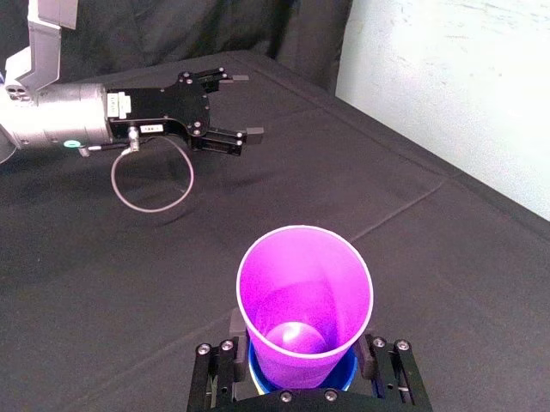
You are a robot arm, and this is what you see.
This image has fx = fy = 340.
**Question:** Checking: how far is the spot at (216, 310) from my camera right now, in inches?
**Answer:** roughly 12.5 in

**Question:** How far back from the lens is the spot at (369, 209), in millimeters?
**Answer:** roughly 423 mm

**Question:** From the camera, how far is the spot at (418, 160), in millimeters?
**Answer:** roughly 504 mm

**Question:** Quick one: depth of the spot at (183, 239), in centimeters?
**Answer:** roughly 37.7 cm

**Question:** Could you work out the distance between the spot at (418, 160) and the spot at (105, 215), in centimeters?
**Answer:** roughly 43.6 cm

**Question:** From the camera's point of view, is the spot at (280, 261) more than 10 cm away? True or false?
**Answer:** true

